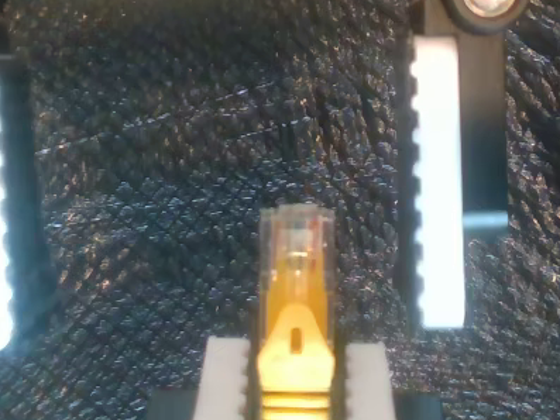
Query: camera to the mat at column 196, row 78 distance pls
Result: 46.4 cm
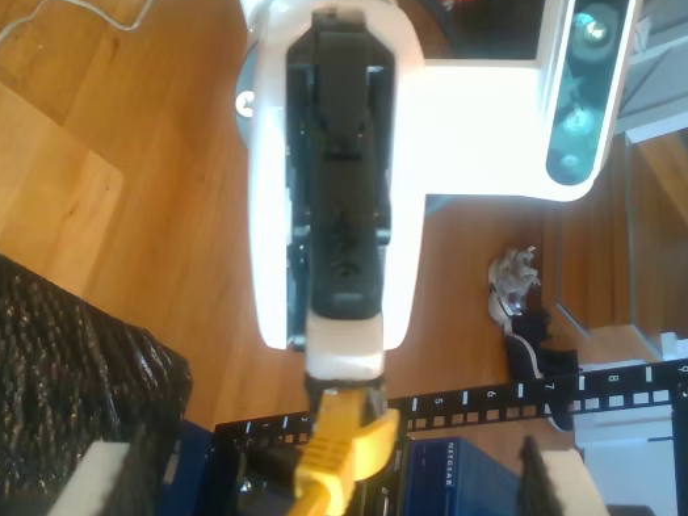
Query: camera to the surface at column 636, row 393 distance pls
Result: 51.8 cm
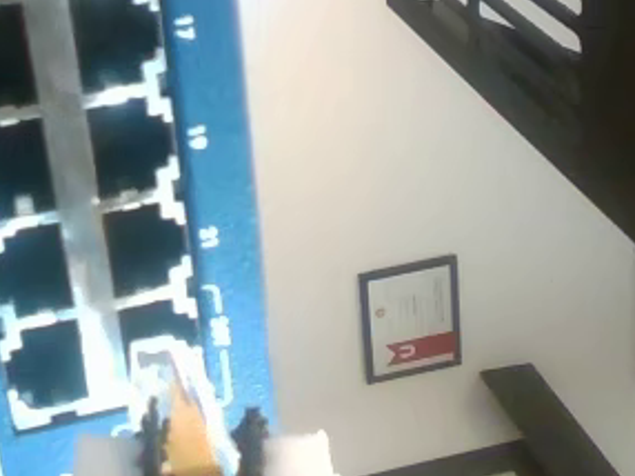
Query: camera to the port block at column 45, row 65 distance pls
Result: 15.2 cm
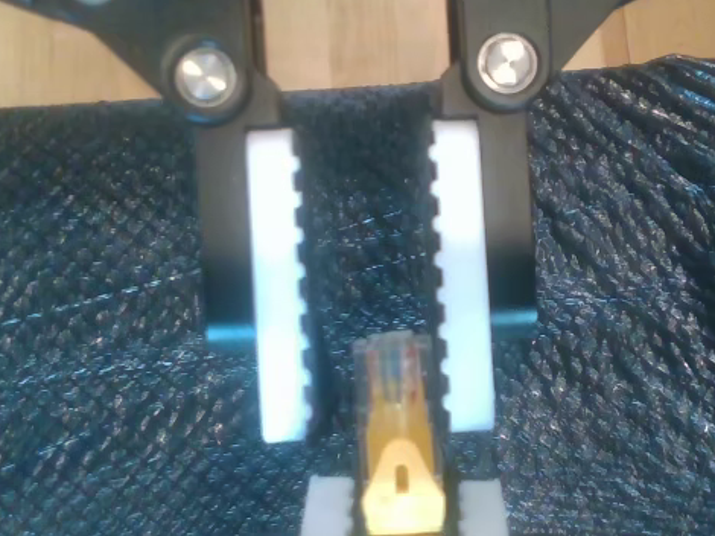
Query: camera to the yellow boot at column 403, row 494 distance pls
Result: 11.5 cm
